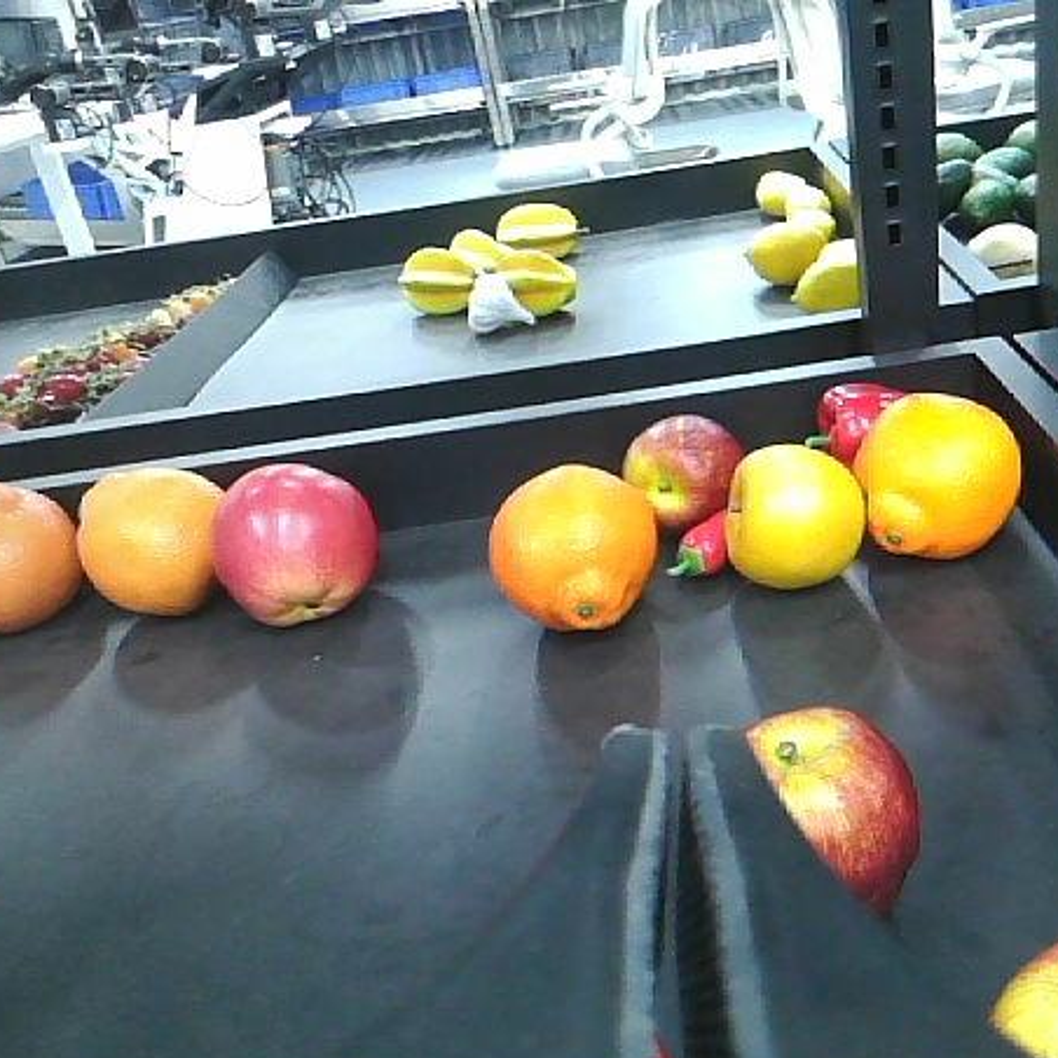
Tapping the yellow fruit near [797, 516] on its right side as the camera sees it: will that move the yellow fruit near [797, 516] away from the red apple?
Options: yes | no
no
Picture this frame reflected across its vertical center line. On which side of the red apple, left or right, does the yellow fruit near [797, 516] land?
Options: right | left
left
